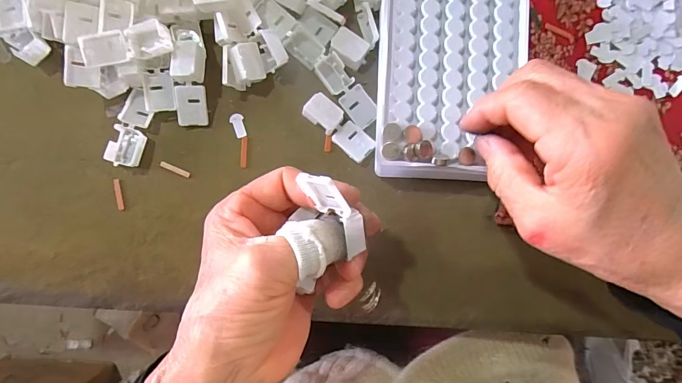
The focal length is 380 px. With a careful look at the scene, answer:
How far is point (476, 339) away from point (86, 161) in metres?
0.328

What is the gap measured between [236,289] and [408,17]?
0.195 meters

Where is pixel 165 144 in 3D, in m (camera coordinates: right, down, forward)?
(-0.124, -0.033, 0.267)

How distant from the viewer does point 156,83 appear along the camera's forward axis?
26.3 cm

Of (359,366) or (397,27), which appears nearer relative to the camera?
(397,27)

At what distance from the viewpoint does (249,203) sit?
0.195 meters

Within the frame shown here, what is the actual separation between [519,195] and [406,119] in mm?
86

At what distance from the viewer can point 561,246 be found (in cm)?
17.4

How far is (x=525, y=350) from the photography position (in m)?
0.326

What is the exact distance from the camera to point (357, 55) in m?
0.262

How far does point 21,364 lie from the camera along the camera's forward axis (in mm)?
806

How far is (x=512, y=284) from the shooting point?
0.862 feet

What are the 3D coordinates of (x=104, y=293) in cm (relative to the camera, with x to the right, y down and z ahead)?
(-15.8, 6.8, 25.3)

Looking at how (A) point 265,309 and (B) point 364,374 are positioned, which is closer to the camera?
(A) point 265,309

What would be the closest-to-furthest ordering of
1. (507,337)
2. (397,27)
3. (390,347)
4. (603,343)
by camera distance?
1. (397,27)
2. (507,337)
3. (390,347)
4. (603,343)

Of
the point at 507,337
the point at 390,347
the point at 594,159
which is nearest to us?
the point at 594,159

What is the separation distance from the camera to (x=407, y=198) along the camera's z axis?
0.875 ft

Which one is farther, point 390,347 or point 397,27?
point 390,347

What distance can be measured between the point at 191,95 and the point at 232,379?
181mm

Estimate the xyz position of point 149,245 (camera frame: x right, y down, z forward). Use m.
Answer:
(-0.132, 0.037, 0.261)

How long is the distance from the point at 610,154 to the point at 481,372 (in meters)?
0.235

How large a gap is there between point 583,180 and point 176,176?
24.0cm

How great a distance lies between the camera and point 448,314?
26.3 cm
